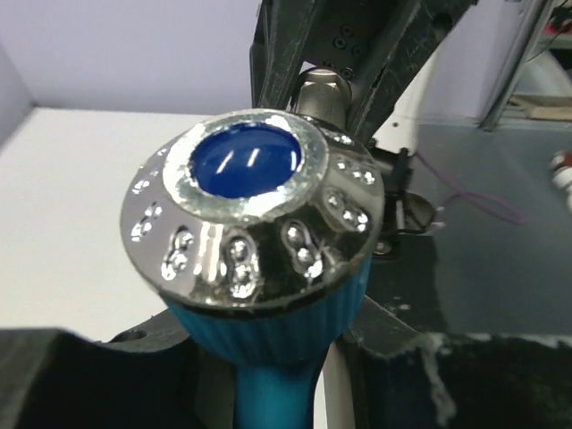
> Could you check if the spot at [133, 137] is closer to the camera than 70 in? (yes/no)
Yes
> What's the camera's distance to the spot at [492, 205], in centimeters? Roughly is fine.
67 cm
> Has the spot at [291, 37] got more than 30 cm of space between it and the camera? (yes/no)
No
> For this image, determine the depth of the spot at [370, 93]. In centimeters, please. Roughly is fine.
15 cm
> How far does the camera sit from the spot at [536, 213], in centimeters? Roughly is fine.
65 cm
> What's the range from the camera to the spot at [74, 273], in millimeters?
596 mm
